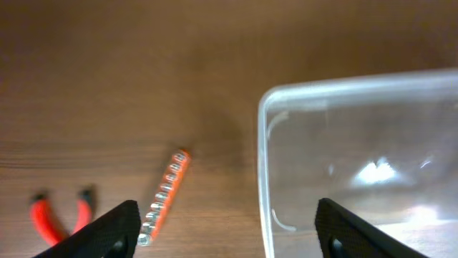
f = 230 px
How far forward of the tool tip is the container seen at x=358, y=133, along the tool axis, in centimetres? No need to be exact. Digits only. 19
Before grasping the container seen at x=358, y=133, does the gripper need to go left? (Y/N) N.
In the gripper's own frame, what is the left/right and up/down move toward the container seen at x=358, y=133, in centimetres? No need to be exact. right: 16; down: 6
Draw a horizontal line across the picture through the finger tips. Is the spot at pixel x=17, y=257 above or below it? Below.
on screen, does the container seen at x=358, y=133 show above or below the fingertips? Above.
